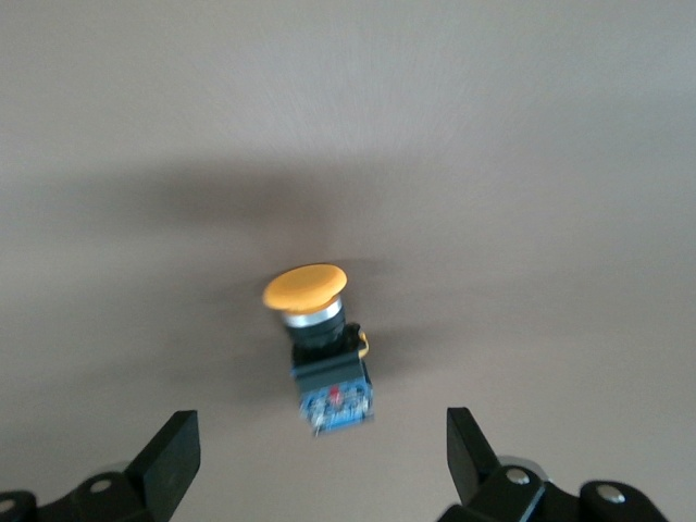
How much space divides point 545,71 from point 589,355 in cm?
16.4

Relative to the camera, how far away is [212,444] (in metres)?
0.237

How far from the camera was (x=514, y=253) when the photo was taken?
22.9cm

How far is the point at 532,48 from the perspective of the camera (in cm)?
20.2

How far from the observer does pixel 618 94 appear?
0.213m

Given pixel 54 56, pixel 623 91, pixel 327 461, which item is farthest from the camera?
pixel 327 461

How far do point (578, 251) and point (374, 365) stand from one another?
13.0 cm

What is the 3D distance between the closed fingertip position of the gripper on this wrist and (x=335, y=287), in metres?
0.061

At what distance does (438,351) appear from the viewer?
0.239 metres

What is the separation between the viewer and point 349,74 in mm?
196

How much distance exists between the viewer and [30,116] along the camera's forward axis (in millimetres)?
184

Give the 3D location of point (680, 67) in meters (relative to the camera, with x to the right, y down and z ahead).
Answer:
(0.168, -0.099, 0.213)

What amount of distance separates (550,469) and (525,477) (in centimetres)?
20.7

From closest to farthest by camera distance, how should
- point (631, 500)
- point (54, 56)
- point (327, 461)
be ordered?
point (631, 500) → point (54, 56) → point (327, 461)

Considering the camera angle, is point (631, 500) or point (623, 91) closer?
point (631, 500)

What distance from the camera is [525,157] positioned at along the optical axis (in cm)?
21.5

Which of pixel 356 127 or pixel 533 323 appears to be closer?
pixel 356 127

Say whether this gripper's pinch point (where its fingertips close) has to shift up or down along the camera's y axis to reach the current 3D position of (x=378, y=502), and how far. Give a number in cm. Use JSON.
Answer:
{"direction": "down", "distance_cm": 9.0}

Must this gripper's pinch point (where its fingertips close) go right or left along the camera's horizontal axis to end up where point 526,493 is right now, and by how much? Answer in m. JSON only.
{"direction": "right", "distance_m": 0.052}

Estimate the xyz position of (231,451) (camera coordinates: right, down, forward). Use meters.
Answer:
(-0.068, 0.108, 0.239)

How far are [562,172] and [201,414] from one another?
235mm

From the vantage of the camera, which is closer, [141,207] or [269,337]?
[141,207]

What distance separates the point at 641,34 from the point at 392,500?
0.292 metres

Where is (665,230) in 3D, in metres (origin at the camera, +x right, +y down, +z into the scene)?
(0.178, -0.019, 0.236)

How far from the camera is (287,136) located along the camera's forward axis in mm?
199

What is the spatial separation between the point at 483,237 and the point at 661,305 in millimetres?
123

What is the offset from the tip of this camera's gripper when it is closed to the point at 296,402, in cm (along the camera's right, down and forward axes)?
(-2.0, 1.9, 7.3)
